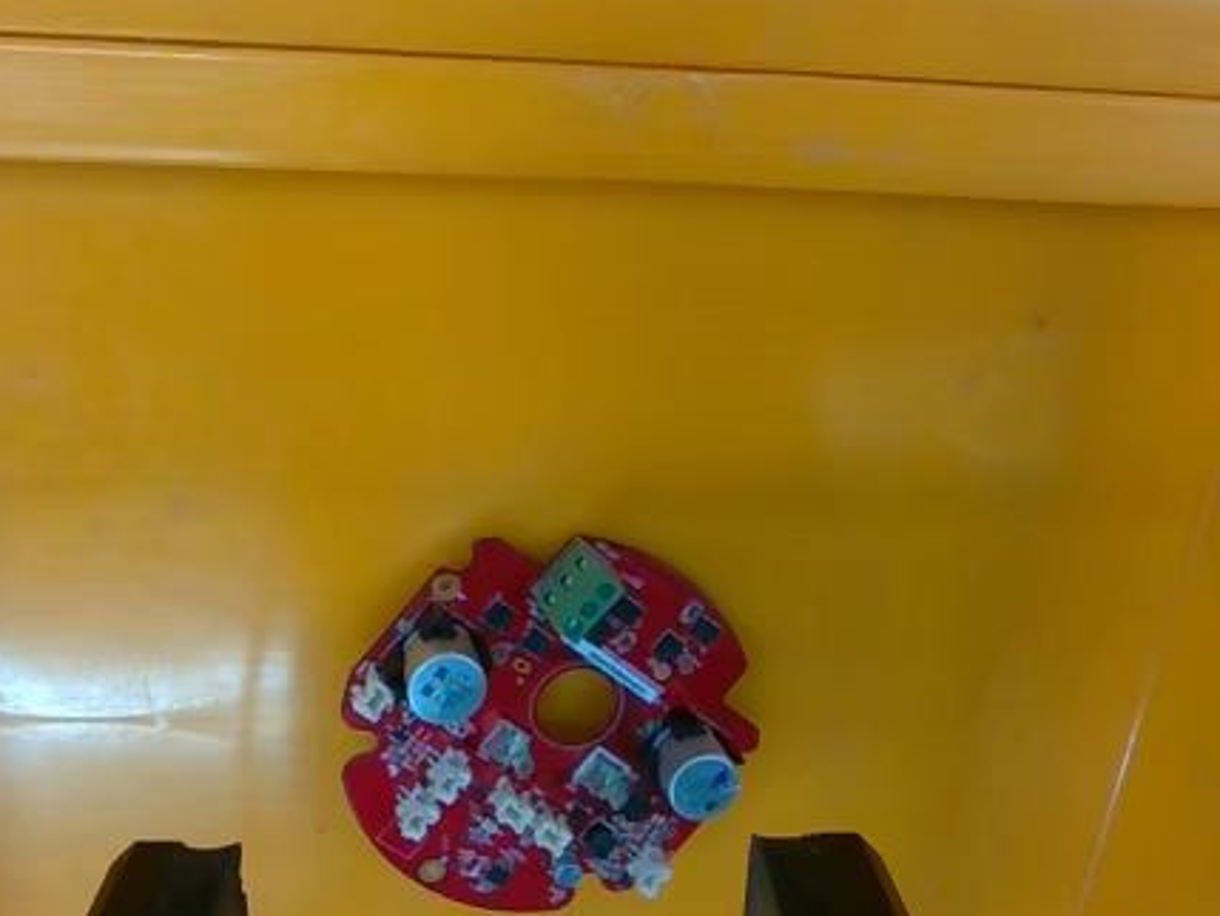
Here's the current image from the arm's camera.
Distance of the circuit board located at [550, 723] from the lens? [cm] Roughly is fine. ~25 cm
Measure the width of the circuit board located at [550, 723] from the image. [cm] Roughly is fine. ~9 cm
